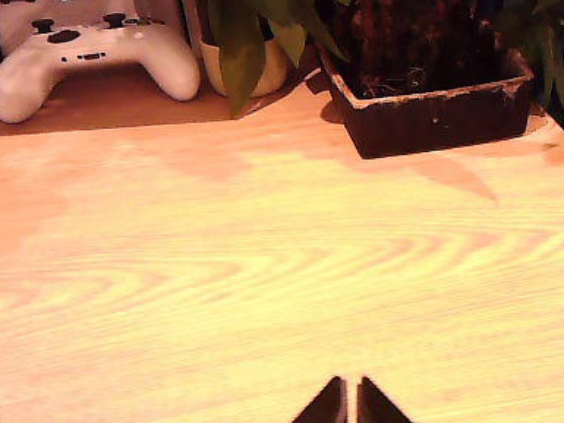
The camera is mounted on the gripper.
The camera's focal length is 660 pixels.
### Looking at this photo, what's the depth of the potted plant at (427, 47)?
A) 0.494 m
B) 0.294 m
A)

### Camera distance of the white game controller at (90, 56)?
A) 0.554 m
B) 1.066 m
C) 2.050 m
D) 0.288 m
A)

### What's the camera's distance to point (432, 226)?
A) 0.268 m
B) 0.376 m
B)

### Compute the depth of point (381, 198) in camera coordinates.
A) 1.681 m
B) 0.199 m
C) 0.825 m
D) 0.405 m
D)

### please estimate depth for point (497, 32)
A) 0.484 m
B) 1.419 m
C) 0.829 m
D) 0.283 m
A)

